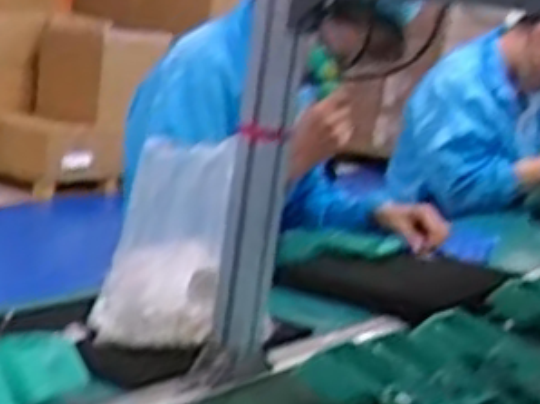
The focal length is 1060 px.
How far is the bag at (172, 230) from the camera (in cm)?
111.2
